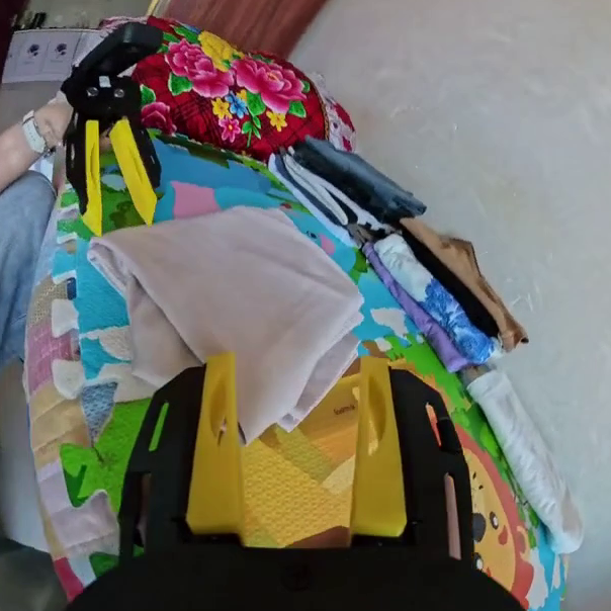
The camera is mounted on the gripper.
Question: Find the distance between point (460, 382) and the camera.
Answer: From the viewpoint of this photo, point (460, 382) is 587 millimeters away.

Question: How much more depth does point (405, 153) have than point (495, 286)?
Answer: How much farther point (405, 153) is than point (495, 286) from the camera: 188 millimeters.

Question: From this vantage point, how far off is point (469, 156)?
Answer: From where the picture was taken, point (469, 156) is about 846 millimeters away.

Question: What's the camera's distance to point (501, 430)?
Answer: The range from the camera to point (501, 430) is 488 millimeters.

Question: Point (470, 253) — depth?
Answer: The scene depth at point (470, 253) is 802 millimeters.

Question: Compute the norm of the vector from point (469, 156) to point (470, 253).
Answer: The vector from point (469, 156) to point (470, 253) has a length of 371 millimeters.

Question: So how far is point (405, 153) from point (512, 194)?
Answer: The real-world distance between point (405, 153) and point (512, 194) is approximately 435 millimeters.

Question: What is the distance between point (460, 382) and point (495, 286), measured point to point?
Answer: Point (460, 382) and point (495, 286) are 430 millimeters apart.

